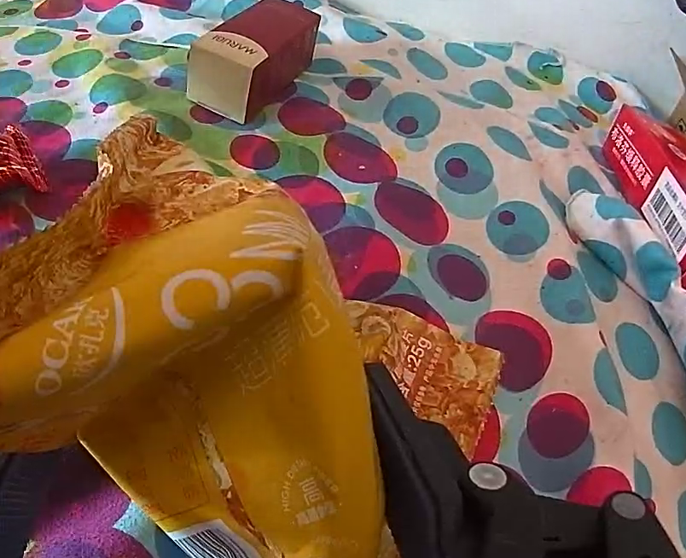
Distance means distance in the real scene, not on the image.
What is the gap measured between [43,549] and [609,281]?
207 mm

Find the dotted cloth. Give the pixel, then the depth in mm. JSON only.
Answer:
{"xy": [425, 169], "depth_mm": 201}

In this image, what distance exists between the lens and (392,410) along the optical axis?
3.66 inches

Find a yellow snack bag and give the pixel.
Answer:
(212, 342)

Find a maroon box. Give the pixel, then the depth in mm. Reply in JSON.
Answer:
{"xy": [255, 55], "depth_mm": 181}

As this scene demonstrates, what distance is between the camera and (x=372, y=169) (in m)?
0.19

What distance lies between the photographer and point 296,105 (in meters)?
0.21

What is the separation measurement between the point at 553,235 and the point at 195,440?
0.516ft

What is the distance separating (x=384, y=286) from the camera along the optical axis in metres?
0.16

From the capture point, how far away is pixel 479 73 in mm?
264

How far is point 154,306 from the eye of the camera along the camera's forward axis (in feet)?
0.21

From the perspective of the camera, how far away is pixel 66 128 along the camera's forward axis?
174mm

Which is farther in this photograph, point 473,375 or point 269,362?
point 473,375

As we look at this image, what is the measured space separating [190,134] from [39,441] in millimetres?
144

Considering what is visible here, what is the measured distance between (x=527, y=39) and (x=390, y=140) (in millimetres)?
151

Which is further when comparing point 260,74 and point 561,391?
point 260,74

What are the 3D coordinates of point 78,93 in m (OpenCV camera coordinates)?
(-0.107, -0.077, 0.188)

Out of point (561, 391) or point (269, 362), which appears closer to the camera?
point (269, 362)

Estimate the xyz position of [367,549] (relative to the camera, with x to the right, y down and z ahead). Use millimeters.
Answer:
(6, 44, 79)

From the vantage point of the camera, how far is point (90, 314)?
60mm
